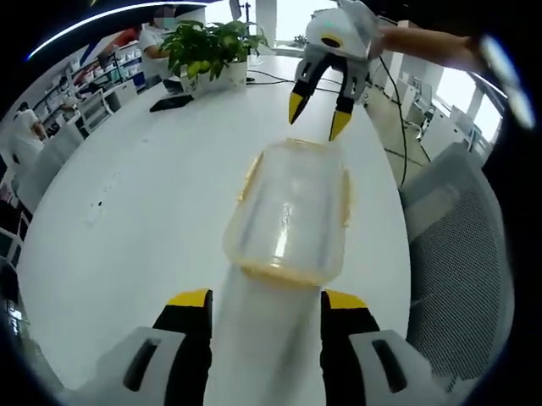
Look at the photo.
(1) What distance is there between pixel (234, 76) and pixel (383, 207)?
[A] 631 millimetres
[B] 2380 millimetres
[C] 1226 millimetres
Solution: [A] 631 millimetres
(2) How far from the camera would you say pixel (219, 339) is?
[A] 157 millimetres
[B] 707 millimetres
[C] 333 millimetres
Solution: [A] 157 millimetres
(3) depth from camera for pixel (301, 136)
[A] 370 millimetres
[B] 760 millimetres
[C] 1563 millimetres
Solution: [A] 370 millimetres
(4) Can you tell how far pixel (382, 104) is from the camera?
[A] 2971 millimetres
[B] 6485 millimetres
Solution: [A] 2971 millimetres
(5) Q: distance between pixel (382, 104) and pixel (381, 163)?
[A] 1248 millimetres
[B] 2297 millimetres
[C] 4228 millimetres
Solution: [C] 4228 millimetres
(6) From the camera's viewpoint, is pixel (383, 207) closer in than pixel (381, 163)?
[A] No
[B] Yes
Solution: [B] Yes
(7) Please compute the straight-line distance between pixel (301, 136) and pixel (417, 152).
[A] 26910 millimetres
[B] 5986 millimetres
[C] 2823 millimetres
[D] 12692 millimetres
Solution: [C] 2823 millimetres
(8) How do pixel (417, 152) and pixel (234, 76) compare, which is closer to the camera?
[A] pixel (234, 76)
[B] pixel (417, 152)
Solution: [A] pixel (234, 76)
